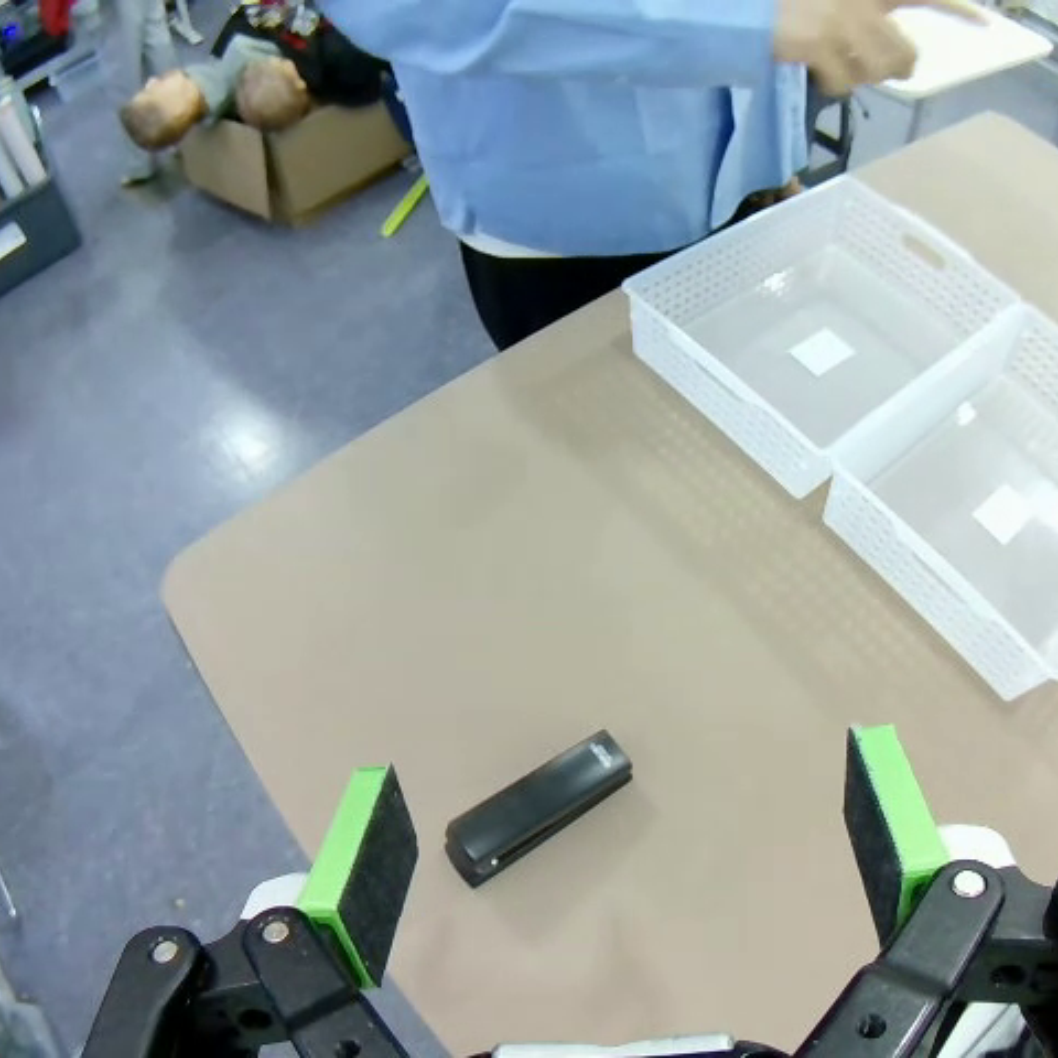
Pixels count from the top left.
### How long is the stapler physically?
About 115 millimetres.

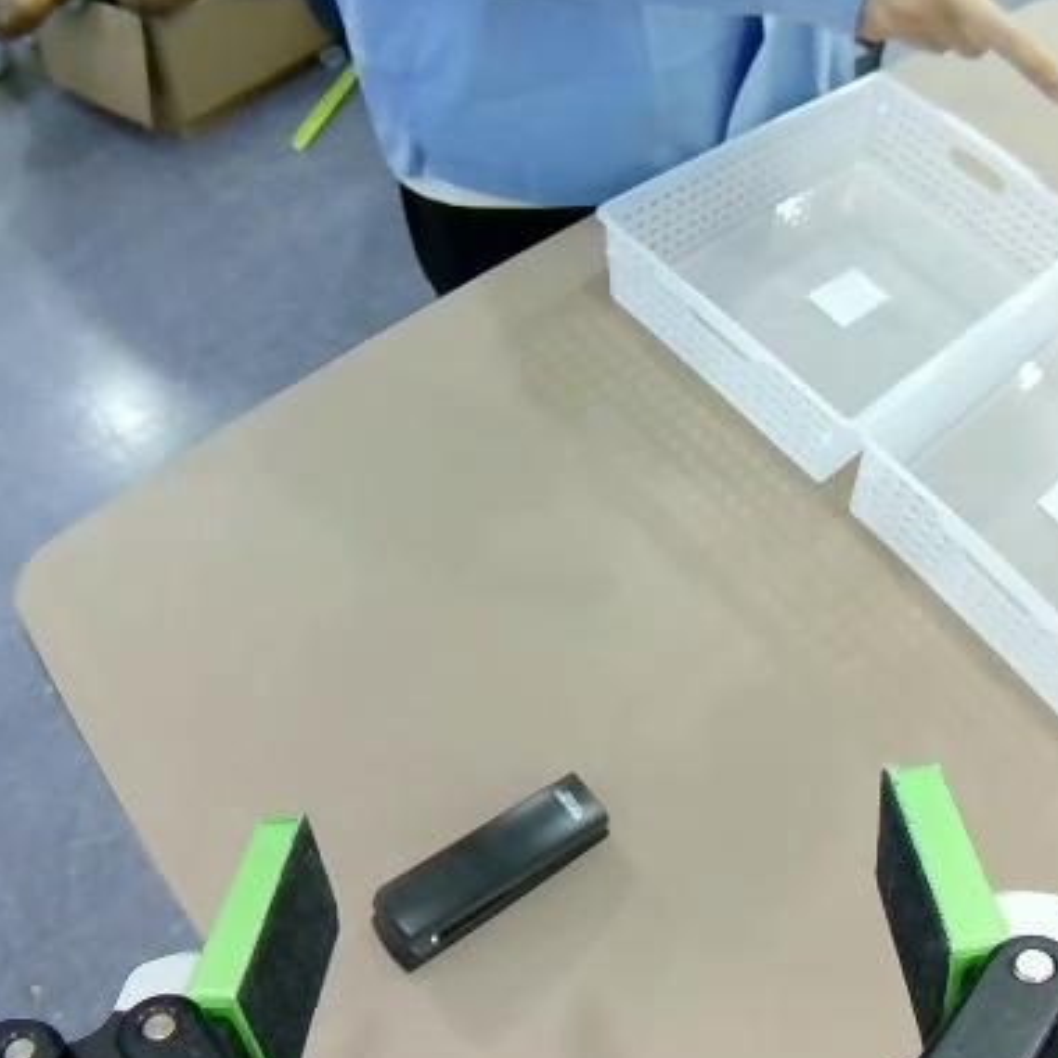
### How long is the stiff stapler physically?
About 118 millimetres.

